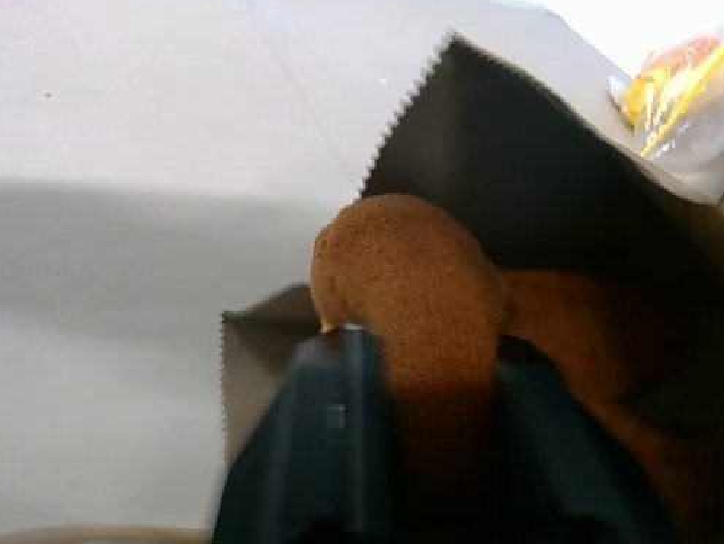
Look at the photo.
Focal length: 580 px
Give me the range from the camera to the surface at (x=718, y=104).
0.493 meters
Give me the range from the camera to the surface at (x=608, y=77).
0.564 meters
Give me the range from the camera to the brown plush toy at (x=412, y=297).
0.076 meters
Give me the range from the camera to the surface at (x=153, y=282).
0.215 meters
Give me the range from the camera to the surface at (x=89, y=320).
0.195 meters
